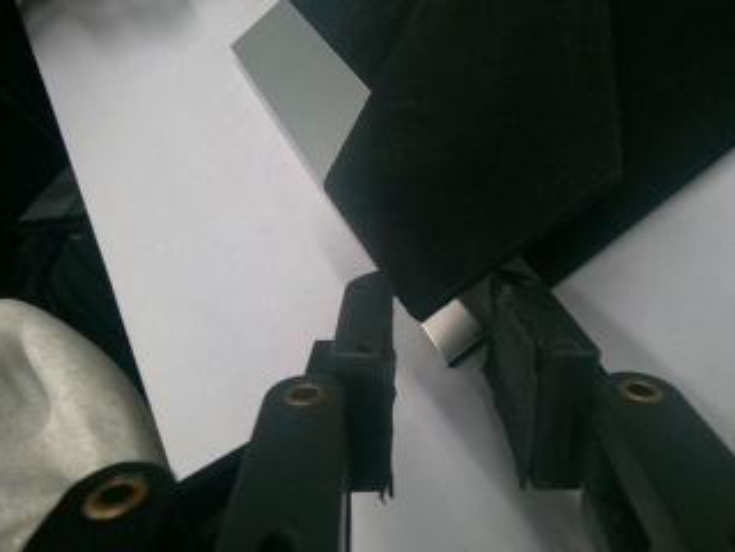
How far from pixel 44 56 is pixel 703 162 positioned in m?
0.318

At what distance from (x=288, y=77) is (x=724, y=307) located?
0.156m

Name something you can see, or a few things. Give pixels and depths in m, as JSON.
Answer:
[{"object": "white sleeve", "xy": [17, 392], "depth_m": 0.241}]

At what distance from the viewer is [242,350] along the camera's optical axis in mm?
150

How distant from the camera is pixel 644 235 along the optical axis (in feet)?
0.365

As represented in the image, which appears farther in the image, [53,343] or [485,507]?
[53,343]

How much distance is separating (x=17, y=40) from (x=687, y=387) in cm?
39.7

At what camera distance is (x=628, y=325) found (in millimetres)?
106

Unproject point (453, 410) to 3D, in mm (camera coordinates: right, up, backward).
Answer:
(20, -32, -117)

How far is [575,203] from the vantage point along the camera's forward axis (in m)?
0.074

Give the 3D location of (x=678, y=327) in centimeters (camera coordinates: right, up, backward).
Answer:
(6.6, -1.1, -10.2)

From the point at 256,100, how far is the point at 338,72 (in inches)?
1.38

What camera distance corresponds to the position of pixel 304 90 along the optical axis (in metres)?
0.179

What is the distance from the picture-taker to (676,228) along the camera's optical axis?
0.109 meters

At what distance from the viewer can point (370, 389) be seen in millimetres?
73

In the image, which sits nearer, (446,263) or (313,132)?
(446,263)

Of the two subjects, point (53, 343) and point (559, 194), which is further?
point (53, 343)

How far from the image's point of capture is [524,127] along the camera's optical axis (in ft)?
0.258
